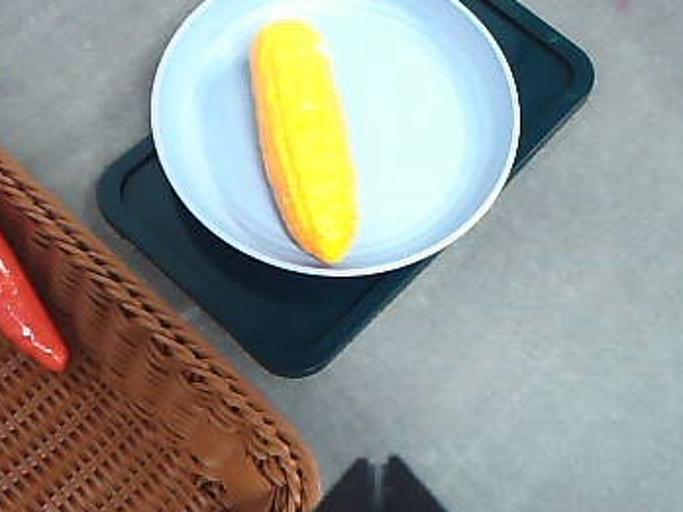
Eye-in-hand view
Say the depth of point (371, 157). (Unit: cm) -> 51.0
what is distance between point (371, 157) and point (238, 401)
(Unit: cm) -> 18.3
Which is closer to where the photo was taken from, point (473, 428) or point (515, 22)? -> point (473, 428)
